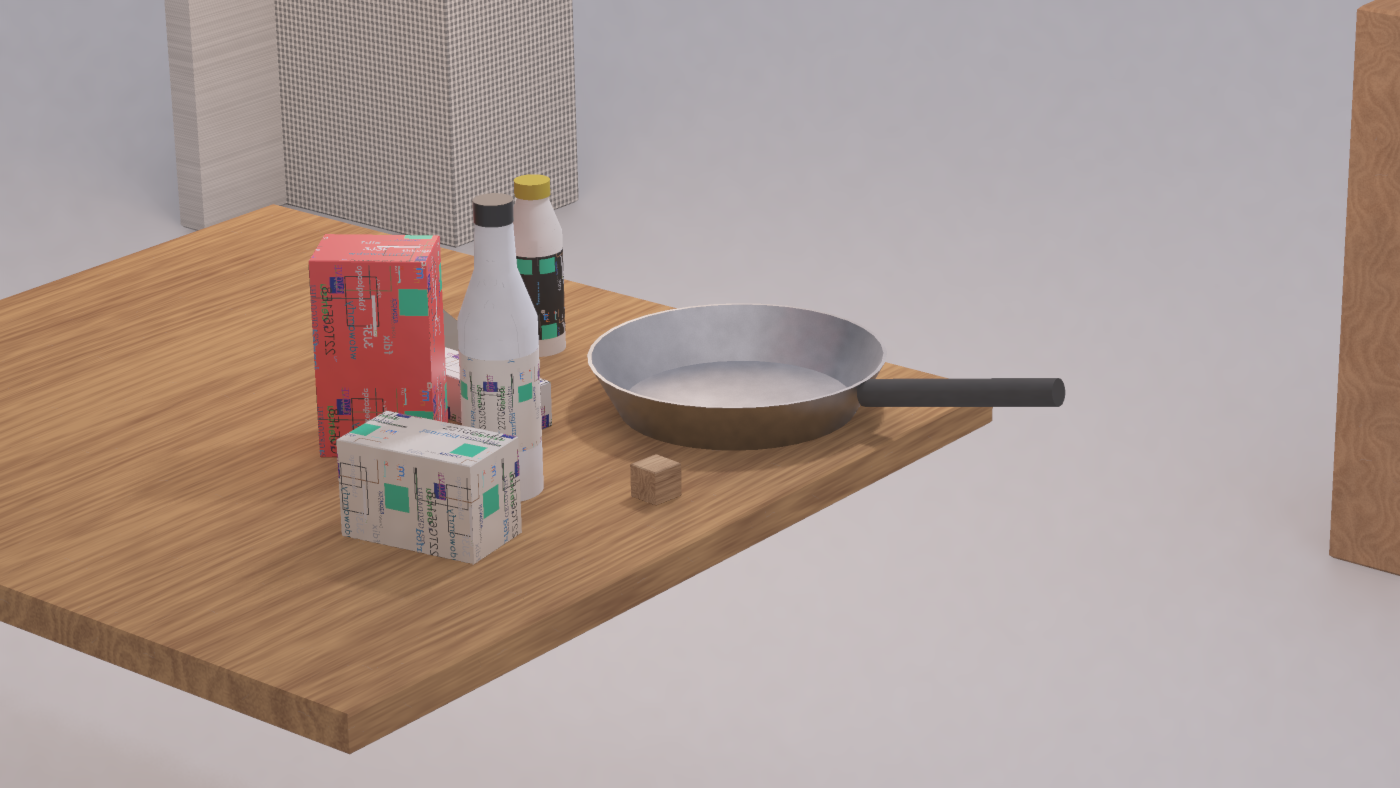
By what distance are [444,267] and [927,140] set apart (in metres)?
2.498

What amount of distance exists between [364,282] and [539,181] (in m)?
0.270

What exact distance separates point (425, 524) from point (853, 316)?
2.308 metres

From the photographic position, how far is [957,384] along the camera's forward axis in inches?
107.16

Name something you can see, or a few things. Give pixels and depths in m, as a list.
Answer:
- bottle (501,342): 2.621 m

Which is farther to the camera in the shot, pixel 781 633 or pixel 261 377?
pixel 781 633

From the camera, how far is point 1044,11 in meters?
6.310

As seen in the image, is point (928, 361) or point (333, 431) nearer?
point (333, 431)

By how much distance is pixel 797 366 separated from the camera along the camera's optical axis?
9.574ft

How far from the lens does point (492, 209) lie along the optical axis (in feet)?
8.526

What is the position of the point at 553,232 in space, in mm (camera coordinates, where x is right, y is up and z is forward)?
(-121, 134, 2931)

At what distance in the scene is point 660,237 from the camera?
516.3cm

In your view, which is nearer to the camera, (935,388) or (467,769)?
(935,388)

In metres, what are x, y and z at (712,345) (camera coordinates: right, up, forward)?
(0.010, 0.040, 2.933)

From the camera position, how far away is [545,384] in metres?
2.796

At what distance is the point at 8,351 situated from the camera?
9.827 ft

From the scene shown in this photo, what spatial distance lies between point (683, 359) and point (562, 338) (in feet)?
0.371

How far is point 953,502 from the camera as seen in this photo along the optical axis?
13.836ft
